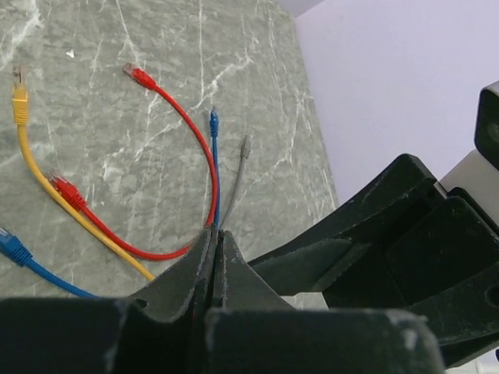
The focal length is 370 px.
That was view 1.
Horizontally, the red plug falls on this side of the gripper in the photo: left
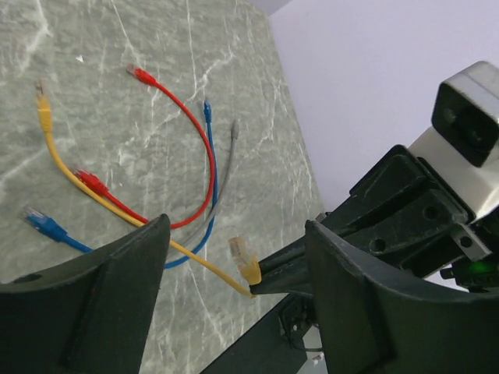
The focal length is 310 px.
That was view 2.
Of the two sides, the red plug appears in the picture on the left.
